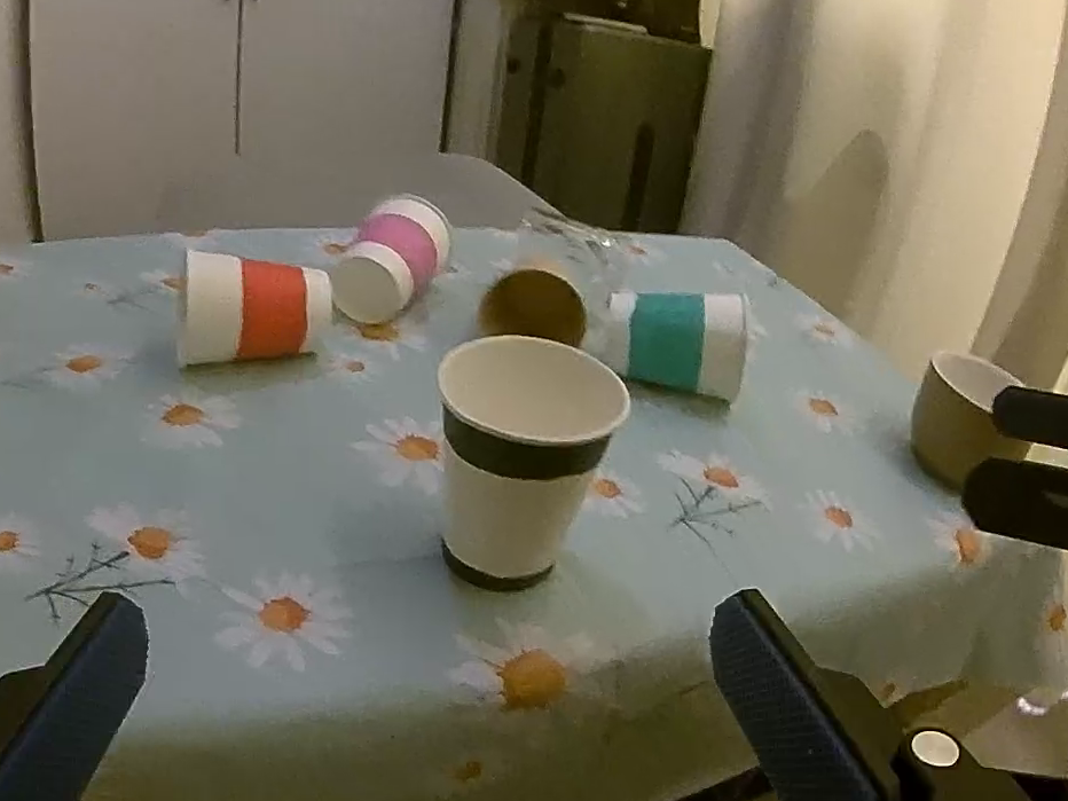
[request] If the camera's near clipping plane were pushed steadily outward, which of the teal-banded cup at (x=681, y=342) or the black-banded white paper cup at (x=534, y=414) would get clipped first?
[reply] the black-banded white paper cup
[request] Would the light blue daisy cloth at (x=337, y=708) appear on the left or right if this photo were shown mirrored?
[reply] right
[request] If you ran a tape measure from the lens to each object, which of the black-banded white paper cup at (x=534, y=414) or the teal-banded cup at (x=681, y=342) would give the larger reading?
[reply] the teal-banded cup
